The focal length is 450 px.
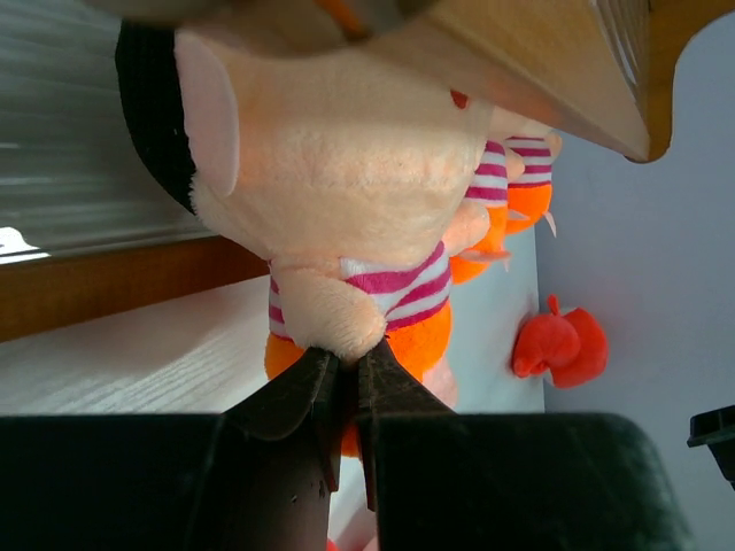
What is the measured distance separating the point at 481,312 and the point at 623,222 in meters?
0.335

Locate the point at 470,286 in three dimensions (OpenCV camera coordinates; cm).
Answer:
(10.3, 0.5, 46.7)

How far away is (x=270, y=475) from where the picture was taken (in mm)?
51

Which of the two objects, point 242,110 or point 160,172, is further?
point 160,172

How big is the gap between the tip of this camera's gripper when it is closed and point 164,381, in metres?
0.087

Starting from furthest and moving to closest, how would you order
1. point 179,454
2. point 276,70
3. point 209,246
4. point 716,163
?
point 716,163, point 209,246, point 276,70, point 179,454

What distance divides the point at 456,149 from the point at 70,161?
0.416 feet

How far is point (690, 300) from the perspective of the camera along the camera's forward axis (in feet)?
2.166

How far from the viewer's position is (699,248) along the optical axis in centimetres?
63.4

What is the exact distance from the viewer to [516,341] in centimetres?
61.5

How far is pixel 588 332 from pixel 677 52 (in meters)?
0.388

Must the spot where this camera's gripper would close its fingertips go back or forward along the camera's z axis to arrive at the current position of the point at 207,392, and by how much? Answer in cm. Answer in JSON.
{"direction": "forward", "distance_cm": 4.9}

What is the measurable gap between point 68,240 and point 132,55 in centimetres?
7.6

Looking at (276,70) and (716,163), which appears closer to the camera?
(276,70)

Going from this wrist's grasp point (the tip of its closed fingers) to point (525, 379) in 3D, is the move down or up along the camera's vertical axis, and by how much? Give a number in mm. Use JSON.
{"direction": "down", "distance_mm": 129}

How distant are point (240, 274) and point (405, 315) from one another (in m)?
0.084

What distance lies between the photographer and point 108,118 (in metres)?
0.157

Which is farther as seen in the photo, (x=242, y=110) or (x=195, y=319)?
(x=195, y=319)

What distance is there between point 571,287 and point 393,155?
72.3cm

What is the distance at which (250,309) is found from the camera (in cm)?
21.9

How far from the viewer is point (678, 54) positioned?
382 mm

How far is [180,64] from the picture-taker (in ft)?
0.308

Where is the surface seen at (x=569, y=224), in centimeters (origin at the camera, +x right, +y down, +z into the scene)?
(31.7, -9.2, 71.5)

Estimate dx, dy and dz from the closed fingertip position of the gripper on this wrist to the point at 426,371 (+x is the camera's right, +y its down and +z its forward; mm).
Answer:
(26, 17, 16)

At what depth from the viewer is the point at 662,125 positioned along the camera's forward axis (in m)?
0.396

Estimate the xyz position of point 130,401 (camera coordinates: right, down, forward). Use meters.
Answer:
(-0.091, 0.045, 0.169)

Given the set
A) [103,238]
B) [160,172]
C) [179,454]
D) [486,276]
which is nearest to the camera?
[179,454]
